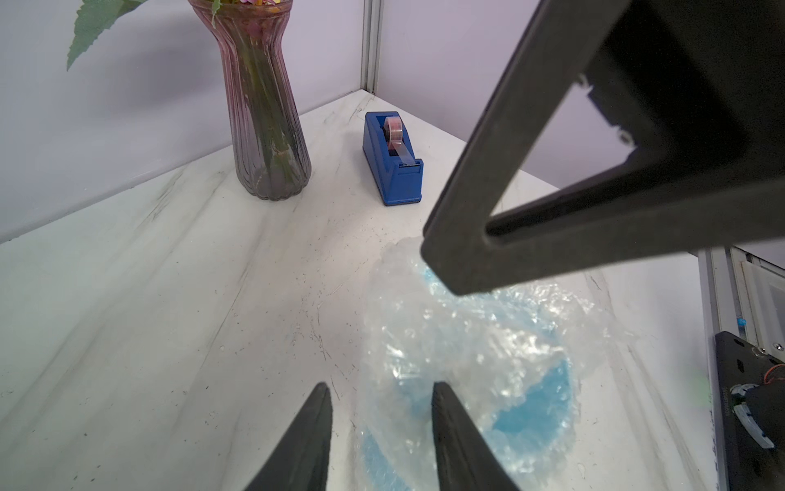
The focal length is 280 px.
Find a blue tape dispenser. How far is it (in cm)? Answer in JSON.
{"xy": [396, 169], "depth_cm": 38.4}
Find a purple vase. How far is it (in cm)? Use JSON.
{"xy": [246, 28], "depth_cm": 25.6}
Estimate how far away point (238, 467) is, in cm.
21.6
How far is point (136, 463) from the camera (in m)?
0.21
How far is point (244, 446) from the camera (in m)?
0.22
